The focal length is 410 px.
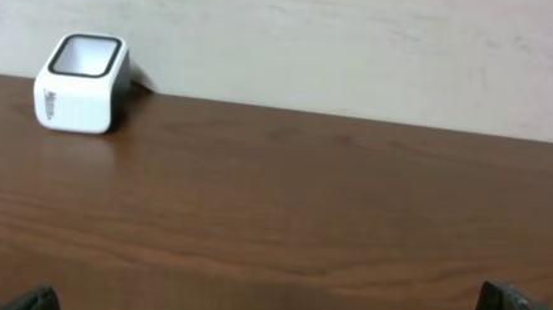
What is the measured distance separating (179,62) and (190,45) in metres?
0.029

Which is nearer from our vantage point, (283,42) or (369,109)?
(283,42)

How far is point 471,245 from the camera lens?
15.32 inches

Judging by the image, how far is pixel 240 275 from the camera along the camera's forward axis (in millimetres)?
319

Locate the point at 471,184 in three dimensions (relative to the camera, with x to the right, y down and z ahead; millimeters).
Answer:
(231, 35, 490)

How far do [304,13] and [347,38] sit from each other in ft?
0.221

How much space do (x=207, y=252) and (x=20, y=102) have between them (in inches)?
14.77

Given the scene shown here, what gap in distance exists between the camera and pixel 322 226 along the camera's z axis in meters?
0.387

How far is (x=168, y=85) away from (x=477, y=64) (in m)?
0.438

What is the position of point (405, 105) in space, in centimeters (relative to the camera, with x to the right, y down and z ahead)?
(18.9, -7.2, 60.8)

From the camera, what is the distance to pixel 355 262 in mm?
349

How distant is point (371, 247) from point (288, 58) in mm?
313

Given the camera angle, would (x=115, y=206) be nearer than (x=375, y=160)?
Yes

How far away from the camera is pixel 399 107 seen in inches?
23.99

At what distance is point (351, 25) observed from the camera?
1.827 ft

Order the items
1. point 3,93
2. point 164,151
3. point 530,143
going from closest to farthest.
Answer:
point 164,151 → point 3,93 → point 530,143

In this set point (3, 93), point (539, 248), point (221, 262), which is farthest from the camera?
point (3, 93)

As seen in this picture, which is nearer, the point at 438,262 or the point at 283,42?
the point at 438,262

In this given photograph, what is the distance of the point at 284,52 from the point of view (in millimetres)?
578

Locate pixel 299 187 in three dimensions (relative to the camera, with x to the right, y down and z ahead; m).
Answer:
(0.025, 0.035, 0.439)

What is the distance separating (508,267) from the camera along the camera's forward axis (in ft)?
1.209

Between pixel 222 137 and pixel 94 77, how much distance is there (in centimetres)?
16.5

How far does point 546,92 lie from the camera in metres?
0.591
